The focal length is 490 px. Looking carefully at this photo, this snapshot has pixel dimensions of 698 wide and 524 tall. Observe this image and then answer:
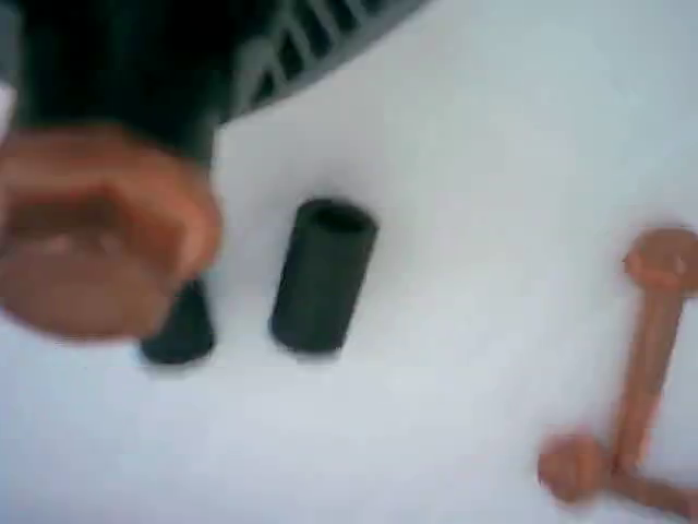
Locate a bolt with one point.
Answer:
(98, 230)

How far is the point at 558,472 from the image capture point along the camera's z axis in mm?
194

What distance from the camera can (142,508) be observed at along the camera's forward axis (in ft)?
0.648

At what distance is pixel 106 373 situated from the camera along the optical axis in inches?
9.13

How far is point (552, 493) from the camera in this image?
0.190 m

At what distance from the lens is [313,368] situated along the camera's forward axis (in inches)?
8.94

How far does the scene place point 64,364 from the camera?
236 millimetres
